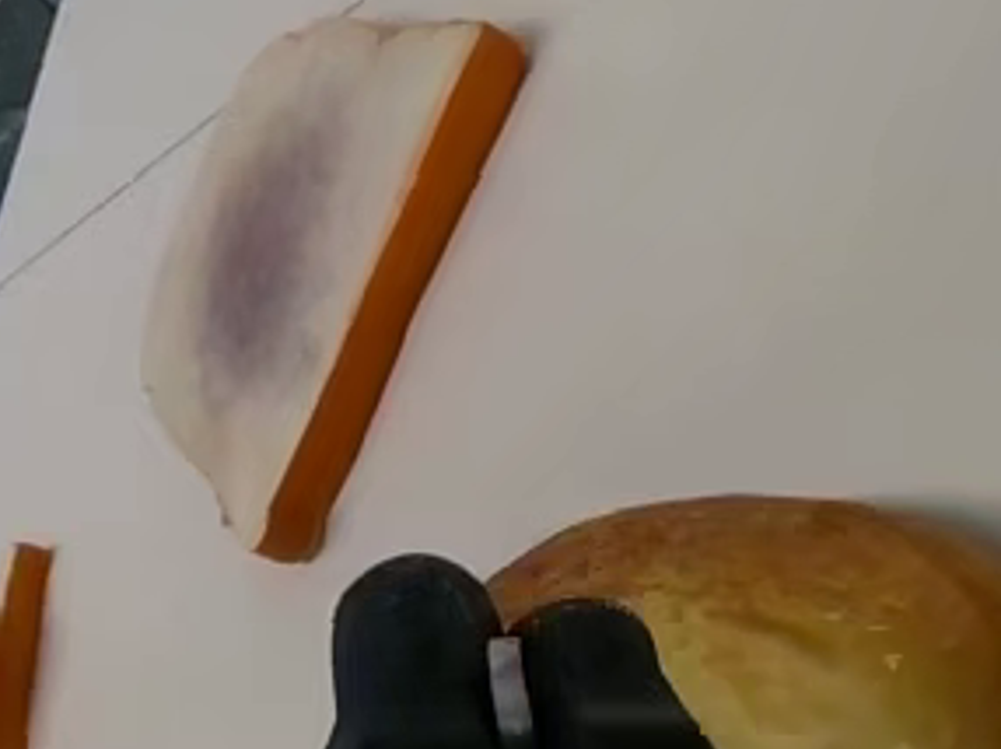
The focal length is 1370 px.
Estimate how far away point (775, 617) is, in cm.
13.3
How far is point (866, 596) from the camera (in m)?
0.126
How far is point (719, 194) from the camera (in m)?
0.196
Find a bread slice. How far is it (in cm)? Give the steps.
Location: (358, 127)
Opposite edges: (207, 472), (403, 27)
Size in pixels = √((403 - 207)² + (472 - 27)²) = 486 px
Physical size ≈ 10.3 cm
Depth = focal length × physical size / size in pixels = 1370 × 10.3 / 486 = 29.0 cm
